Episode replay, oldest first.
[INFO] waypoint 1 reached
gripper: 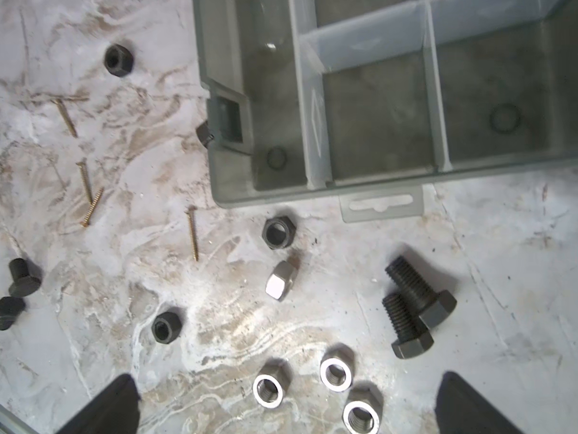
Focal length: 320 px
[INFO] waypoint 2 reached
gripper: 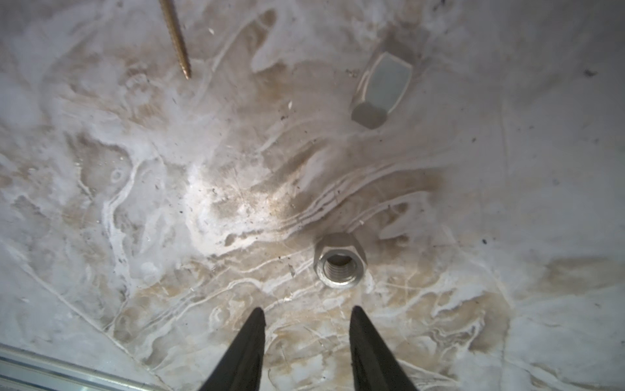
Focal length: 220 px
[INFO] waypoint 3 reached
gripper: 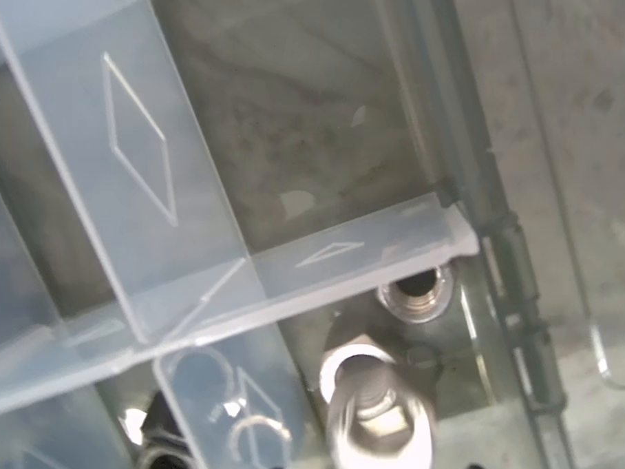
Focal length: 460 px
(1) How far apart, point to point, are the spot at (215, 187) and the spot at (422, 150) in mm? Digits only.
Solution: 59
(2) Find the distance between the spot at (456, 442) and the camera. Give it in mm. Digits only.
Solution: 148
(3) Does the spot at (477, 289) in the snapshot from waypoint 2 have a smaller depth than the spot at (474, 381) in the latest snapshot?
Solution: yep
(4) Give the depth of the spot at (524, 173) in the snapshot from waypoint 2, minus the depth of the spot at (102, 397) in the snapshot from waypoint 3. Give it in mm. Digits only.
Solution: -70
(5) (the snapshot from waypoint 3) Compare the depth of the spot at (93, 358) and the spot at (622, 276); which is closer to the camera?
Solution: spot at (93, 358)
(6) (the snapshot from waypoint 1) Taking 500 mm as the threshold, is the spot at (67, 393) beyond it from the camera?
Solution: nope
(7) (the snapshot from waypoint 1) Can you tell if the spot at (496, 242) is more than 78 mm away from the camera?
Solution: yep
